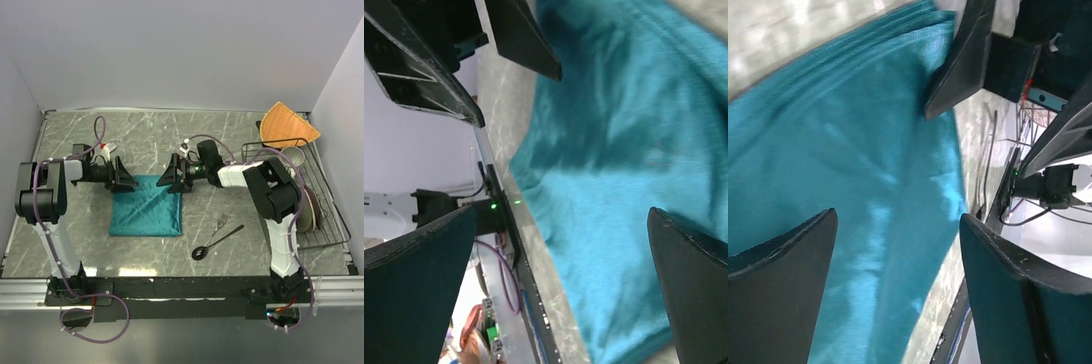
Is the napkin at pixel [642, 148] on the gripper's line, within 0.74 inches? True or false? False.
Would a 2.6 inches advance of the TCP along its approach vector fall short of the napkin at pixel [642, 148]? True or false? False.
